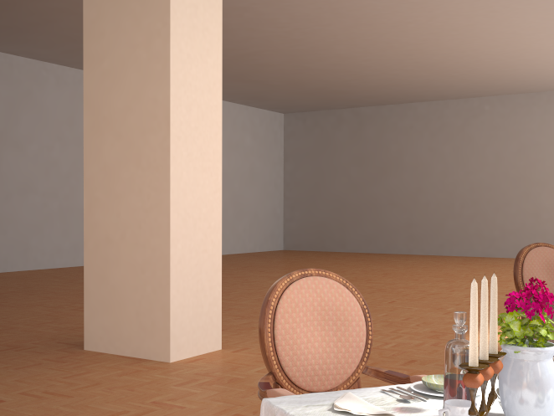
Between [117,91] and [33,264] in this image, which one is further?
[33,264]

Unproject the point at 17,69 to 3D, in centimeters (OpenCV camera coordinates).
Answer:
(-481, -257, 1360)

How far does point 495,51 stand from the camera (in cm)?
1366

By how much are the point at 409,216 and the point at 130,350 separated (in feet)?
49.4

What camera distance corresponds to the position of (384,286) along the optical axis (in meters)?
11.2

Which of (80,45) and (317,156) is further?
(317,156)

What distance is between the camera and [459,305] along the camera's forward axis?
8963mm

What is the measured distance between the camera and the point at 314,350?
229 centimetres

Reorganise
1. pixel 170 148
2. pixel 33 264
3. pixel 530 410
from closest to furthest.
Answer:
pixel 530 410
pixel 170 148
pixel 33 264

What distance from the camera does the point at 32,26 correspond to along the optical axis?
1145 centimetres

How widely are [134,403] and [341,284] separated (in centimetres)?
228

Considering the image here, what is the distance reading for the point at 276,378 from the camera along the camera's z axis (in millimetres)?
2250

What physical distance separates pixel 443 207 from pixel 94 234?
1480 centimetres

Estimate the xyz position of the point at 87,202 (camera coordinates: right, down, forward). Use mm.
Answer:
(-1512, -41, 5846)

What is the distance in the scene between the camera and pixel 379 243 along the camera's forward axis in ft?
66.8

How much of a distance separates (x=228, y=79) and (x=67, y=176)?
4.11m

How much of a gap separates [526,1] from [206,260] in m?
6.92

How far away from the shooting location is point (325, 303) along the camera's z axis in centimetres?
233

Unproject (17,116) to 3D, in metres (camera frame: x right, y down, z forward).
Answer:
(-4.82, -1.70, 13.57)

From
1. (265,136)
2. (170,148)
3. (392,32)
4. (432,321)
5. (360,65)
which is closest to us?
(170,148)

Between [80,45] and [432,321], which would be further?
[80,45]

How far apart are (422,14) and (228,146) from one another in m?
9.12

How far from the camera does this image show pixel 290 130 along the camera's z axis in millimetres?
21803
